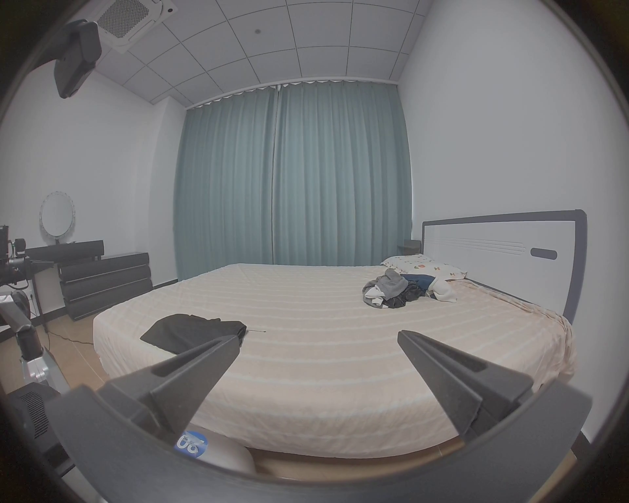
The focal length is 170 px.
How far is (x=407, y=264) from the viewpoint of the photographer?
1.210 metres

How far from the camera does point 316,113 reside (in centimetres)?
180.2

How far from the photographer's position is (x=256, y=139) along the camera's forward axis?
189.3 centimetres

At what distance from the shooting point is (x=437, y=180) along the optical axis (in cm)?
129.2

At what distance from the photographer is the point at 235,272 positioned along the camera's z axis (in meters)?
1.353

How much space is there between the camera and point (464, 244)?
99.0 cm

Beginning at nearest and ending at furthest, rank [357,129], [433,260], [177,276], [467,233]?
1. [467,233]
2. [433,260]
3. [357,129]
4. [177,276]

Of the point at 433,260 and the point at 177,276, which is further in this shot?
the point at 177,276

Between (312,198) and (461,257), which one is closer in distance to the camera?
(461,257)

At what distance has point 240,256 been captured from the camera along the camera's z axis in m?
2.064

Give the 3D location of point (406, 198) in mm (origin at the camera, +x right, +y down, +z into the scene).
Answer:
(1105, -638, 1833)

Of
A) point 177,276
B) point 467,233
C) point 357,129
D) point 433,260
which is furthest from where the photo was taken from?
point 177,276

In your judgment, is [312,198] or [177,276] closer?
[312,198]

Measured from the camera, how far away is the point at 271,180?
1.940m

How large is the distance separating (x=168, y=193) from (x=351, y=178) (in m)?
2.578

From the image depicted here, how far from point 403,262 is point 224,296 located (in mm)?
1291

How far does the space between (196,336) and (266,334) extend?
0.733 ft

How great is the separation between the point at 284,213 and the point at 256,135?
1.144m

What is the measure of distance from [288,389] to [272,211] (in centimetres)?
191.4

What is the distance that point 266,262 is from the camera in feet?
6.694

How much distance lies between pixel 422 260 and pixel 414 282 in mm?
649

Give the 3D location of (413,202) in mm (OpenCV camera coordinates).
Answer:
(1175, -586, 1798)

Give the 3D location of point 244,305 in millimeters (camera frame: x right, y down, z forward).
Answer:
(-316, 243, 717)
